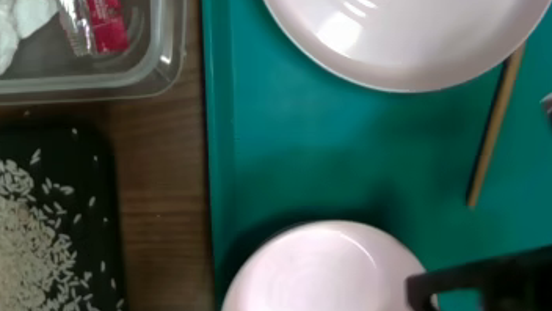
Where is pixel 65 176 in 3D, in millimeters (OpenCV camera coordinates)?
(-126, 13, 295)

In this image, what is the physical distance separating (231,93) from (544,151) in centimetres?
20.2

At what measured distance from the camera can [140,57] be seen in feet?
0.931

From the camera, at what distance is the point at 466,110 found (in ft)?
1.060

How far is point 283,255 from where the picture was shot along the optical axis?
1.012ft

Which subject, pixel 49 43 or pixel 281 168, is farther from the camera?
pixel 281 168

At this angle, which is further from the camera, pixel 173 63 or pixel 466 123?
pixel 466 123

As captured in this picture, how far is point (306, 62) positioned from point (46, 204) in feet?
0.582

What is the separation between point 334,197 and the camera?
1.045 ft

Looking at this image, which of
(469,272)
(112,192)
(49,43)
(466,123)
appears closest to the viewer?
(469,272)

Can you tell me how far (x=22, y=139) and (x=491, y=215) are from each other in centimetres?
29.2

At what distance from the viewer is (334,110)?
1.025ft

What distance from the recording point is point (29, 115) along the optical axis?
291mm

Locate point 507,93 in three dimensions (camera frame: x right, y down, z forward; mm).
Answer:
(142, -38, 322)

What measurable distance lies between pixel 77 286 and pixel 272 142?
0.482ft

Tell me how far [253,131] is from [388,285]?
0.123 m

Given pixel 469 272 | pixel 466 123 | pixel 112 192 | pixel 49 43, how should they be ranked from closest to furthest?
pixel 469 272
pixel 49 43
pixel 112 192
pixel 466 123

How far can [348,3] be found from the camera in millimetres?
302

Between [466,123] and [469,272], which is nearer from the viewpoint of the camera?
[469,272]

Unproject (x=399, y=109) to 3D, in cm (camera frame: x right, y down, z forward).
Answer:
(7.5, -2.9, 31.7)

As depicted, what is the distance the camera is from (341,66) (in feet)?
0.979

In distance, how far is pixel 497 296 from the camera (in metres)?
0.189

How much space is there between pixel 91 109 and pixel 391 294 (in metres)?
0.211
